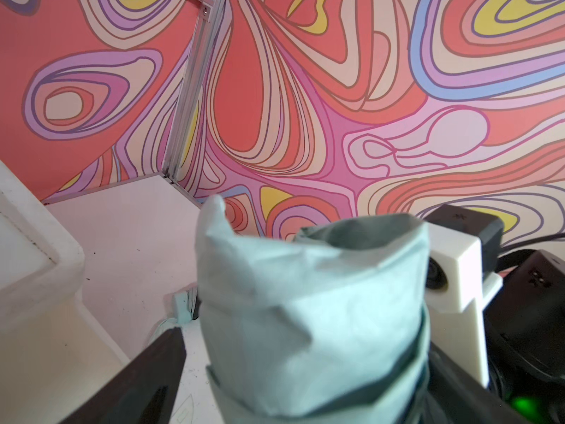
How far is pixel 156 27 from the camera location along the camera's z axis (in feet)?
1.64

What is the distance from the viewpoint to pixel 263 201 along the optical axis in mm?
668

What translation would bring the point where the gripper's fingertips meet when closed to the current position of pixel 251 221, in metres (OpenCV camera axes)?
(-0.095, -0.022, 0.618)

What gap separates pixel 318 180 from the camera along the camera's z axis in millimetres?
574

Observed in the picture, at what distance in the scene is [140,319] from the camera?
1.379ft

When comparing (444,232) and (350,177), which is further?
(350,177)

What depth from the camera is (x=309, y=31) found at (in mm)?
483

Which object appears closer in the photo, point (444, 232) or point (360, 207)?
point (444, 232)

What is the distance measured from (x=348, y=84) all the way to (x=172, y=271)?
0.52 meters

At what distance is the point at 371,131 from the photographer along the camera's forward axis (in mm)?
487

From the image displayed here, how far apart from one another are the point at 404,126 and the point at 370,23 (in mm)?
190

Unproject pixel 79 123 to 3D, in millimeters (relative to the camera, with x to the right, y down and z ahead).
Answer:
(-408, -166, 487)

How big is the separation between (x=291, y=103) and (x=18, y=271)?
0.51 metres

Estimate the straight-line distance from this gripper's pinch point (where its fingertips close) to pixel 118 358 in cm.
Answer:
16.9

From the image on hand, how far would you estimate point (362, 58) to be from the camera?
455 mm

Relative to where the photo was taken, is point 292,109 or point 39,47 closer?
point 39,47

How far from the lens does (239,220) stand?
0.73m

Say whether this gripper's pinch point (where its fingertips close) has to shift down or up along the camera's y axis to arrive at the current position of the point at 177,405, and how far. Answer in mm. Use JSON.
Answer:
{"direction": "down", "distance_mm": 222}

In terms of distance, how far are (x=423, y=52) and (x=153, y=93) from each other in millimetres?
591

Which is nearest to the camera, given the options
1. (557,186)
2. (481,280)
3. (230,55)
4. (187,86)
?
(481,280)

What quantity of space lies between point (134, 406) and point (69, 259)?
0.595 ft

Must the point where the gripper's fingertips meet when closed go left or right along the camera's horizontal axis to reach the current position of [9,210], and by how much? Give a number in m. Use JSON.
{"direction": "left", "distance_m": 0.226}

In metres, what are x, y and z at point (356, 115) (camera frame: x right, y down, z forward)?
(0.156, -0.189, 0.491)

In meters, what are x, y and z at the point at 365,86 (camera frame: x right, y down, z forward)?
(0.167, -0.236, 0.468)

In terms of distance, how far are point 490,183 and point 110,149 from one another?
814 millimetres

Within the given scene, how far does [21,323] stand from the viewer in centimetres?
16.4

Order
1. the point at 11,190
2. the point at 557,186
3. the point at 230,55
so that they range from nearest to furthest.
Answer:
the point at 11,190, the point at 557,186, the point at 230,55
